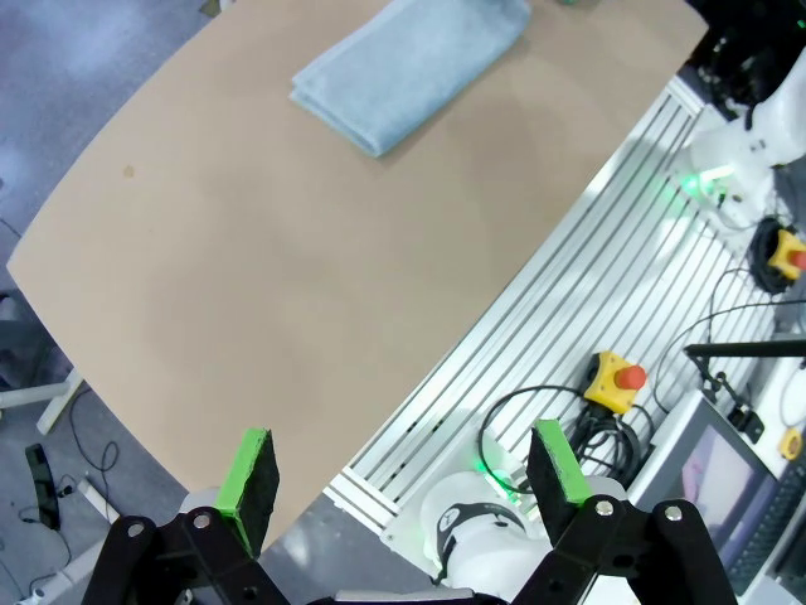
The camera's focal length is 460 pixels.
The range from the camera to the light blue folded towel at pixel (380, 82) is 22.3 inches.
